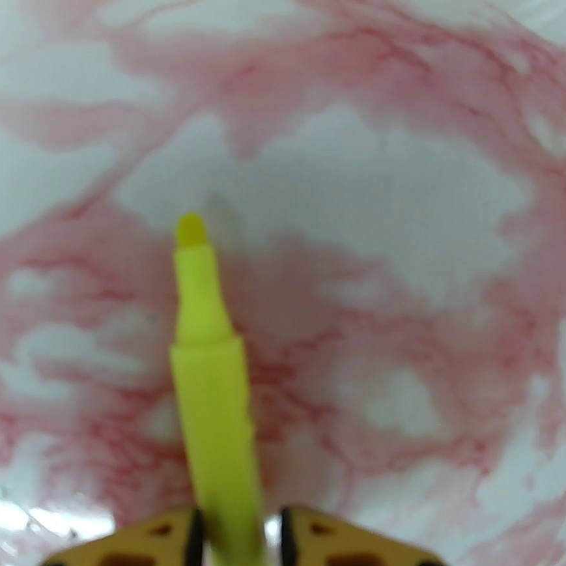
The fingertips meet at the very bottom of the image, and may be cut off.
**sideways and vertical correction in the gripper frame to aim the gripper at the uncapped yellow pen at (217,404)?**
0.007m to the left; 0.032m up.

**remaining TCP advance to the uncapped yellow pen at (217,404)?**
0.008m.

